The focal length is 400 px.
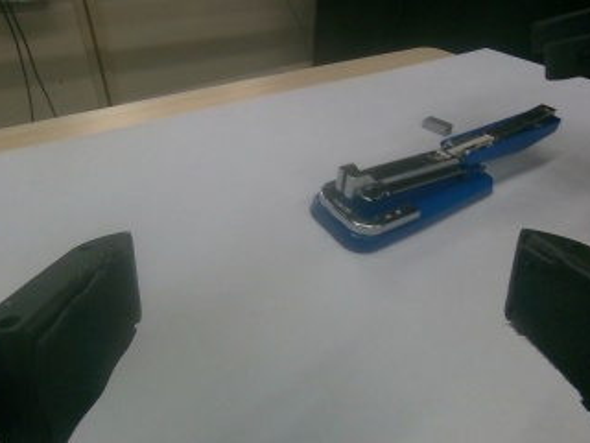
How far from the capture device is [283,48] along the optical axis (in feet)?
5.45

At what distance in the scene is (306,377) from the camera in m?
0.18

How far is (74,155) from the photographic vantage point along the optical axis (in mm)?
306

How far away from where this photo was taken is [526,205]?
0.945 ft

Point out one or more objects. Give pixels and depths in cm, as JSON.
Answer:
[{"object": "stapler", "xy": [408, 191], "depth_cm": 25.4}]

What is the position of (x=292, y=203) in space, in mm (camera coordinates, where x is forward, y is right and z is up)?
(274, -2, 12)

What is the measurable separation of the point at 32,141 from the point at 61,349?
378 mm

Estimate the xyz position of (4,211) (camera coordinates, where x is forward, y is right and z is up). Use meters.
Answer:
(0.251, -0.188, 0.006)

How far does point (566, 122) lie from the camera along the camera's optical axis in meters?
0.40

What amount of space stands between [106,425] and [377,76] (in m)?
0.44

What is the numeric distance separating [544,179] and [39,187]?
37.6 centimetres

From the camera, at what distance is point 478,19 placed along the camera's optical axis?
0.83 meters

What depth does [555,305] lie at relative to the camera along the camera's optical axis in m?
0.08

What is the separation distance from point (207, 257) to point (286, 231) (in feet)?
0.17

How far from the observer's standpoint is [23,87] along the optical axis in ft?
3.81

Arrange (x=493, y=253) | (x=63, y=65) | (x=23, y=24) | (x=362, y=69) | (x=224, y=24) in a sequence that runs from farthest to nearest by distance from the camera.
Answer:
(x=224, y=24), (x=63, y=65), (x=23, y=24), (x=362, y=69), (x=493, y=253)

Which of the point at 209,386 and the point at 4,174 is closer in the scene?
the point at 209,386

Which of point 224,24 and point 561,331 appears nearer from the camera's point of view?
point 561,331
